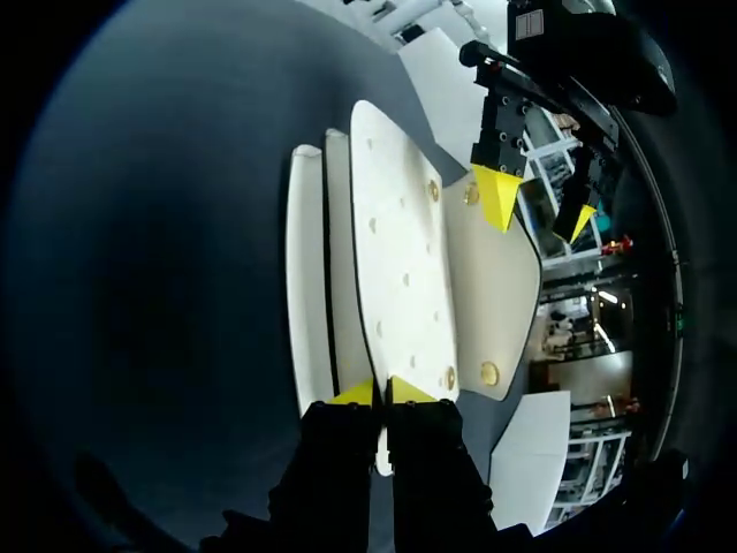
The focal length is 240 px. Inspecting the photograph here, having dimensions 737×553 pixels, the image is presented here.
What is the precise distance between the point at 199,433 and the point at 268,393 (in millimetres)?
48

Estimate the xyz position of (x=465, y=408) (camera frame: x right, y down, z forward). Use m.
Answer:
(0.112, 0.161, 0.281)

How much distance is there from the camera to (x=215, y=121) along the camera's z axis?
0.109m

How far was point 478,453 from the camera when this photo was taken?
0.984 feet

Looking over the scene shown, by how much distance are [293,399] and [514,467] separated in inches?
16.79

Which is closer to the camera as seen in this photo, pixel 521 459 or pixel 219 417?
pixel 219 417

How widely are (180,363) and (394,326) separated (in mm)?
113

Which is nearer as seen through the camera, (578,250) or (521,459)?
(521,459)

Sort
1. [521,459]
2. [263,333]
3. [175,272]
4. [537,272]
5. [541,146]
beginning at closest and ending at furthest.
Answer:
[175,272]
[263,333]
[537,272]
[521,459]
[541,146]

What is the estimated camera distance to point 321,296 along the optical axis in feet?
0.470

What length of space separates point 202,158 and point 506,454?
0.549 metres

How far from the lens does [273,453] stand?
0.107 m

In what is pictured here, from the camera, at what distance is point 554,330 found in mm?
2889

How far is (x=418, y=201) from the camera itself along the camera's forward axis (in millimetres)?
169

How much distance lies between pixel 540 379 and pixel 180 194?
4.078m

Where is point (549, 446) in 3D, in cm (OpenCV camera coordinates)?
(29.9, 28.3, 28.5)

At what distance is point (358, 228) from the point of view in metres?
0.111

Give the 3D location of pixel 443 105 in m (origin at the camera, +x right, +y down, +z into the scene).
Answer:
(0.121, -0.348, 0.364)

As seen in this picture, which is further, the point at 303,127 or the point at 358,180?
the point at 303,127

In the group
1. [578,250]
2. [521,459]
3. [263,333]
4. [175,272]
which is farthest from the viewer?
[578,250]

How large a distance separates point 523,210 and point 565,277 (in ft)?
2.682

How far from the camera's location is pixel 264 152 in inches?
5.43

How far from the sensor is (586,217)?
13.7cm
